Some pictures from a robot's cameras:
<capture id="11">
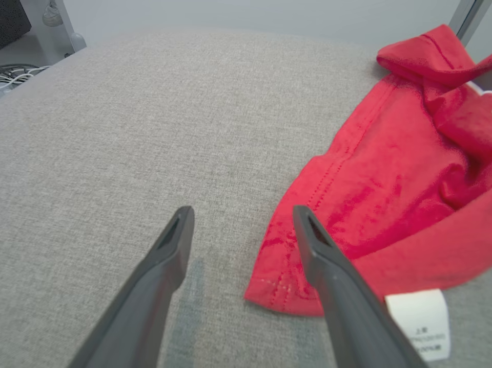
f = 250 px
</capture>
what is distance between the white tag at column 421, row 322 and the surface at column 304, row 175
approx. 9cm
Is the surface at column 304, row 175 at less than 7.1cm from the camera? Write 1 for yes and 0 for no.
0
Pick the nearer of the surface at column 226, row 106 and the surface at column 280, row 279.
the surface at column 280, row 279
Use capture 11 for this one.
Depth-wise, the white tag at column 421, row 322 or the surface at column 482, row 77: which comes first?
the white tag at column 421, row 322
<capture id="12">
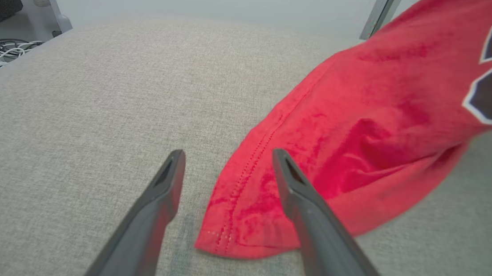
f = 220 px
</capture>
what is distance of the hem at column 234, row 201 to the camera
approx. 14cm
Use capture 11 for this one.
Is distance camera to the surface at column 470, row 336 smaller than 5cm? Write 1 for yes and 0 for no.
0
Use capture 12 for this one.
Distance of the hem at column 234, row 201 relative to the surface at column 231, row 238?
approx. 2cm
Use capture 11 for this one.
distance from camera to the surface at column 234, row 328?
approx. 11cm
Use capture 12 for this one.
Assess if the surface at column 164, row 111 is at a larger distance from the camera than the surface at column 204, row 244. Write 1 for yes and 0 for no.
1
